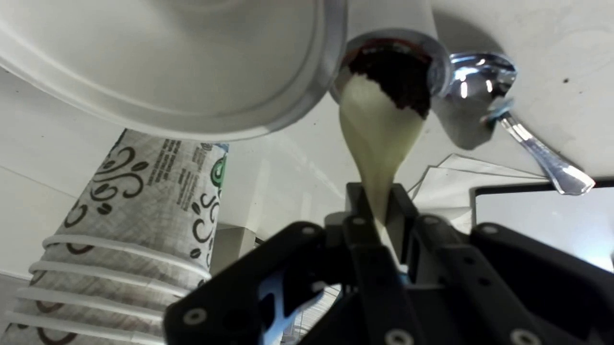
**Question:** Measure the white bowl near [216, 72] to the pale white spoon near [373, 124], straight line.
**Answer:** about 0.083m

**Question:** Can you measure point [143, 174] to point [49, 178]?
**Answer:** about 0.302m

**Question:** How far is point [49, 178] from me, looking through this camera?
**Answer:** about 0.403m

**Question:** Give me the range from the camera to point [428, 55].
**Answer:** about 0.138m

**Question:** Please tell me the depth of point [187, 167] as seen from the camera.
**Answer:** about 0.200m

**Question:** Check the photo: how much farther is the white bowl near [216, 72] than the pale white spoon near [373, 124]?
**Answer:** about 0.025m

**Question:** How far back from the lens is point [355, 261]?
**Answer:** about 0.097m

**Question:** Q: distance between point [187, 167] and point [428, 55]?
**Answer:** about 0.138m

